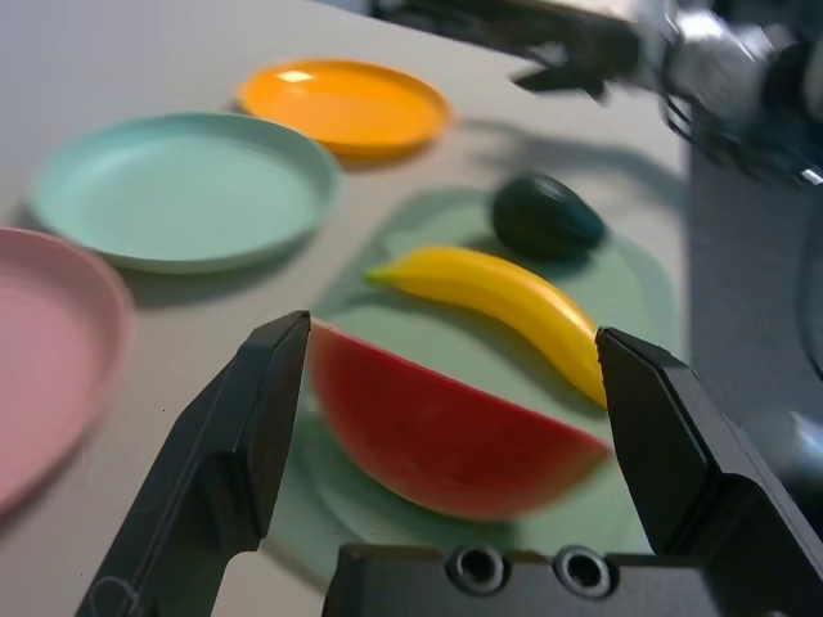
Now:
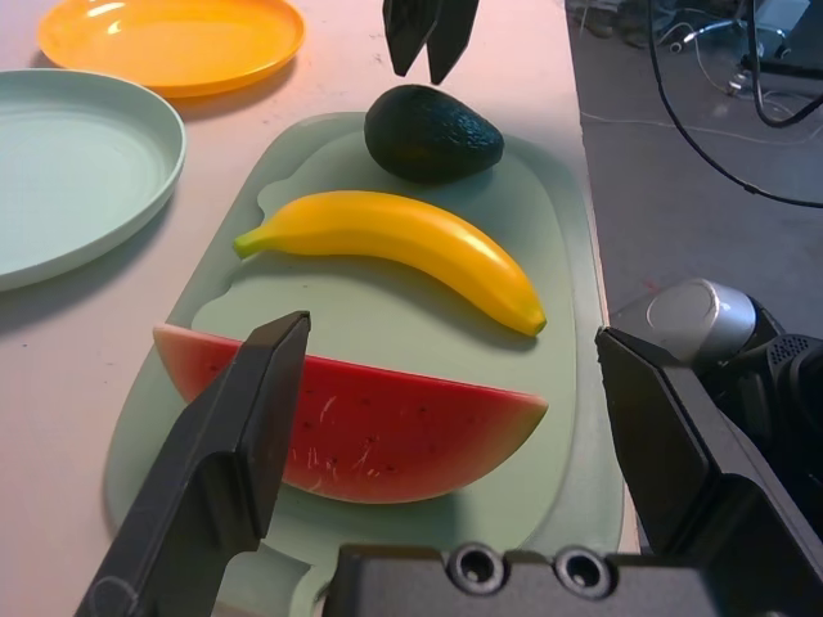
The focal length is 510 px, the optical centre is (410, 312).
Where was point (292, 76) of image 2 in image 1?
[431, 151]
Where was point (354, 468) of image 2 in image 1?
[435, 465]
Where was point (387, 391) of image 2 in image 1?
[480, 401]
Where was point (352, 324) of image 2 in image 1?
[446, 361]
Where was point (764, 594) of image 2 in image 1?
on the gripper
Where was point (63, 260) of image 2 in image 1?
[231, 258]
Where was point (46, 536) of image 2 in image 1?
hidden
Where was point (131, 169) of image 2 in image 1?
[290, 200]
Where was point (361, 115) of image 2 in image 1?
[484, 192]
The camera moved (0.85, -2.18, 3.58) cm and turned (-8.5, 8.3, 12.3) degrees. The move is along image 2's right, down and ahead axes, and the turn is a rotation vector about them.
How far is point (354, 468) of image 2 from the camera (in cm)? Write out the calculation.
In image 1: (435, 465)
Lens distortion: small
Without the rotation = (435, 465) rotated by (8.5, -8.3, -12.3) degrees = (385, 385)
Disparity in y = 385 − 468 = -83 px
Pixels from centre = 385 − 312 = 73 px
Depth = (focal length × move down − pixels from centre × move ahead) / disparity = (510 × (-2.18) − 73 × 3.58) / (-83) = (-1111.8 − 261.34) / (-83) = -1373.14 / (-83) = 16.5 cm
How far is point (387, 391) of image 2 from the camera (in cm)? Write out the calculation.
In image 1: (480, 401)
Lens distortion: small
Without the rotation = (480, 401) rotated by (8.5, -8.3, -12.3) degrees = (415, 316)
Disparity in y = 316 − 391 = -75 px
Pixels from centre = 316 − 312 = 4 px
Depth = (focal length × move down − pixels from centre × move ahead) / disparity = (510 × (-2.18) − 4 × 3.58) / (-75) = (-1111.8 − 14.32) / (-75) = -1126.12 / (-75) = 15.0 cm
